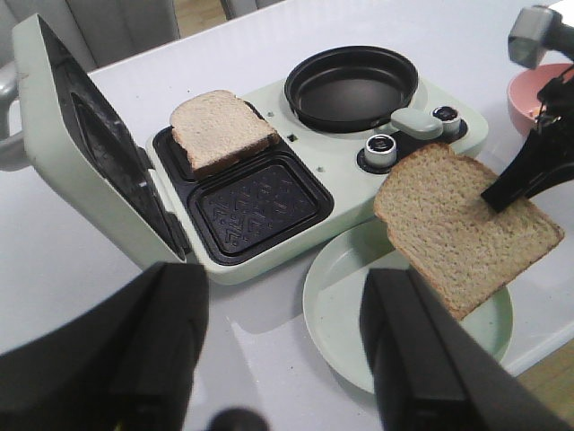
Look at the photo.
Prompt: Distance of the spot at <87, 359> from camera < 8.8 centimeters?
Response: Yes

